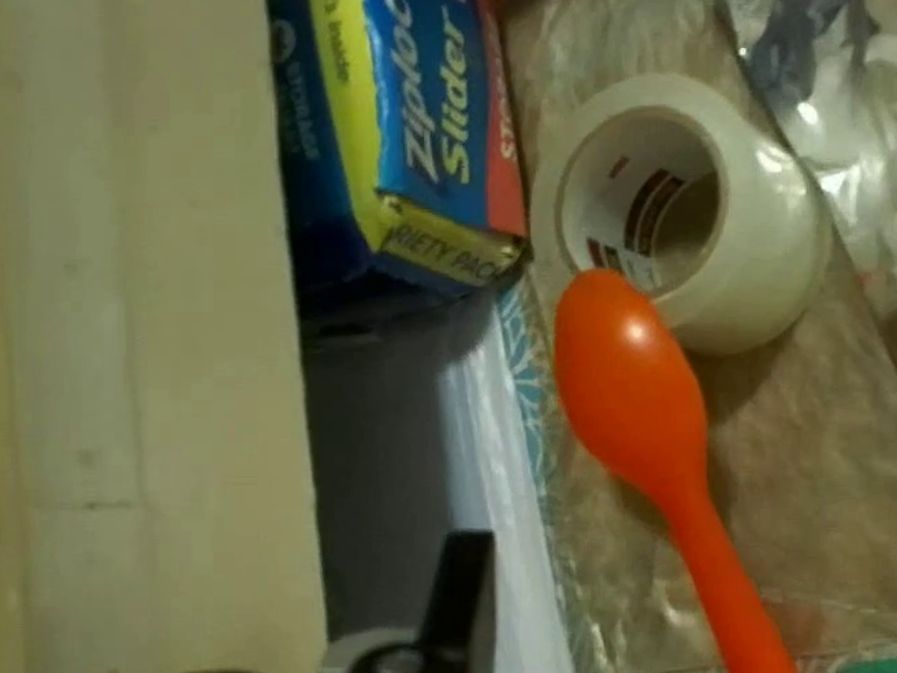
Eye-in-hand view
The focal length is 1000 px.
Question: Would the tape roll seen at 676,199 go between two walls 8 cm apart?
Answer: Yes

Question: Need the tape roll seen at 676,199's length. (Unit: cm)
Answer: About 7.1 cm, I think.

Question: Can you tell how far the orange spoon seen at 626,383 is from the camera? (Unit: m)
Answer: Estimated at 0.215 m.

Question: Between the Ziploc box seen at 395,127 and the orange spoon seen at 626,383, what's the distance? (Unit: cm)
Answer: Straight line: 8.2 cm.

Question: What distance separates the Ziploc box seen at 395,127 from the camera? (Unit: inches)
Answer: Its depth is about 9.2 in.

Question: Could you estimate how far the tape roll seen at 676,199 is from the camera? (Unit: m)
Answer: Its depth is about 0.266 m.

